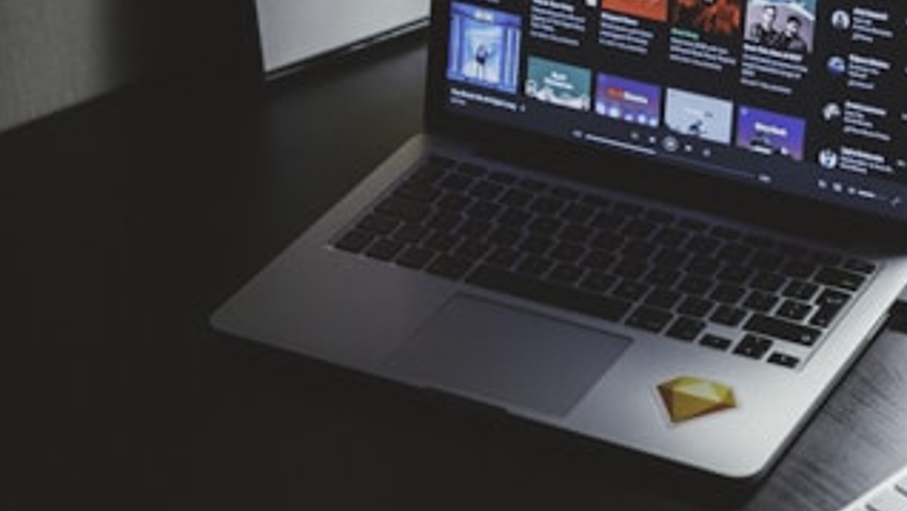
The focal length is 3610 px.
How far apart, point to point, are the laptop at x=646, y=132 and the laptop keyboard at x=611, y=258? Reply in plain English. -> Roughly 0.3 feet in a straight line.
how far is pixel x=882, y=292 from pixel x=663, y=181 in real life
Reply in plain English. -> It's about 0.5 feet.
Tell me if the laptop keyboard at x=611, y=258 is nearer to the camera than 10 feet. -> yes
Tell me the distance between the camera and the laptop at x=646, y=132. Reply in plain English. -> About 6.7 feet.
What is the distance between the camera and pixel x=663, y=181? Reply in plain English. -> Looks like 6.6 feet.
